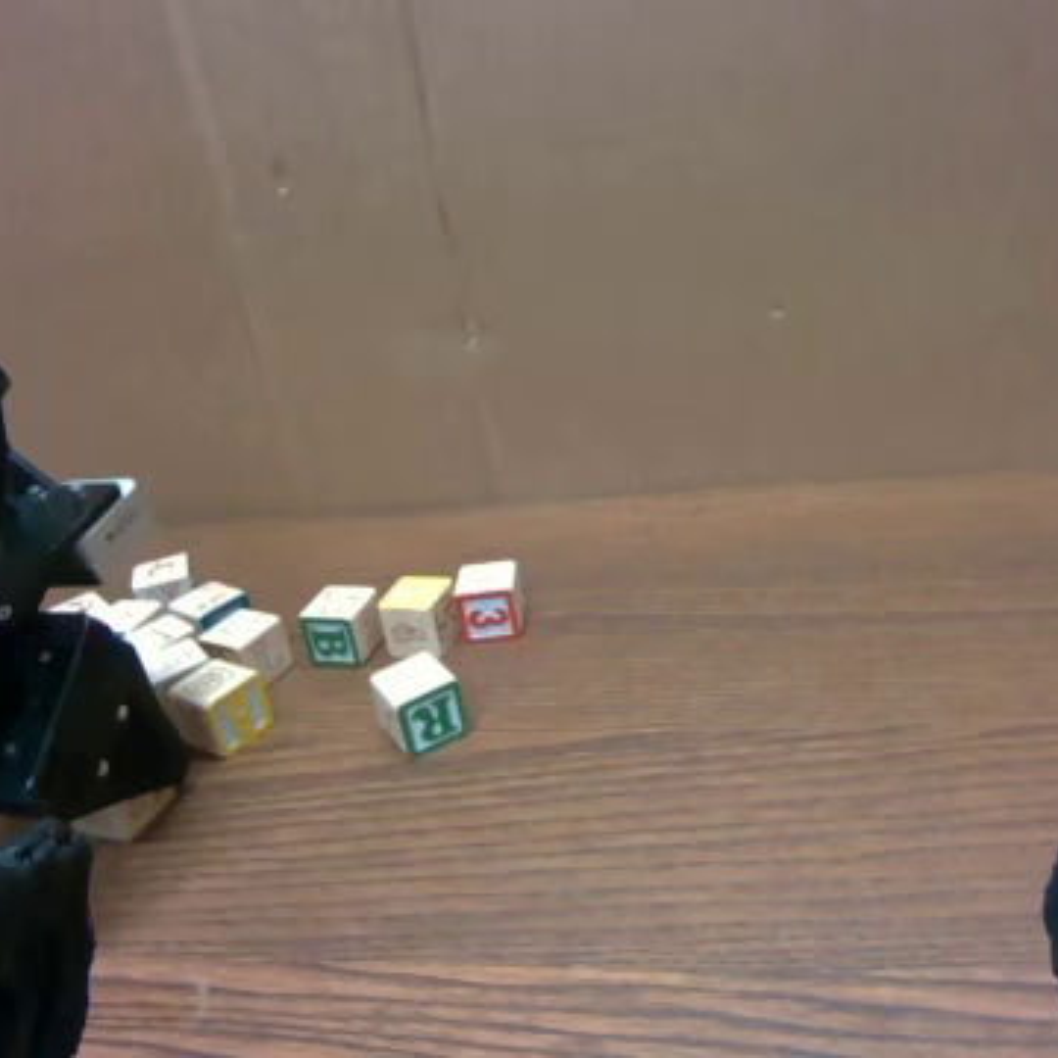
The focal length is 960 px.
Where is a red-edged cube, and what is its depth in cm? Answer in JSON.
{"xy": [489, 589], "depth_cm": 48.2}
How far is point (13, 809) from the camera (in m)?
0.318
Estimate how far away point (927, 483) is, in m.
0.598
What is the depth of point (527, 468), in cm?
64.1
